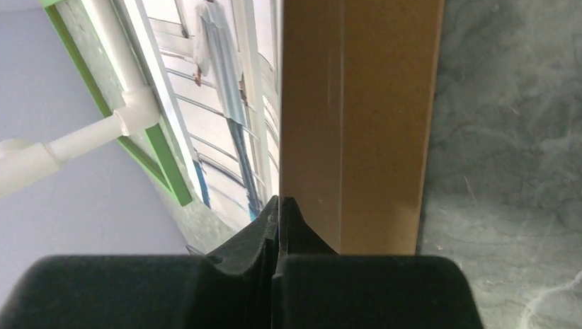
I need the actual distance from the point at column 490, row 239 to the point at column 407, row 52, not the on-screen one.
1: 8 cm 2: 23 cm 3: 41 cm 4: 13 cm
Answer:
1: 8 cm
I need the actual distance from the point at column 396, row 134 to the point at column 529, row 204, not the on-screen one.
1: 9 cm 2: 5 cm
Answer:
2: 5 cm
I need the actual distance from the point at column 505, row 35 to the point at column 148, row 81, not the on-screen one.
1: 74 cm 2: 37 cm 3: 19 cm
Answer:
2: 37 cm
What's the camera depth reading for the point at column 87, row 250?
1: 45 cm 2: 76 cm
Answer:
2: 76 cm
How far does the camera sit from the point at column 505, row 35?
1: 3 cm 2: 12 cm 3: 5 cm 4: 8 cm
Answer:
4: 8 cm
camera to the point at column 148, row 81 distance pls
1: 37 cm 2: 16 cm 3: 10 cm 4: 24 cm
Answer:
1: 37 cm
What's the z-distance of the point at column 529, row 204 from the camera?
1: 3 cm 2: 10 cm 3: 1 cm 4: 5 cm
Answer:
2: 10 cm
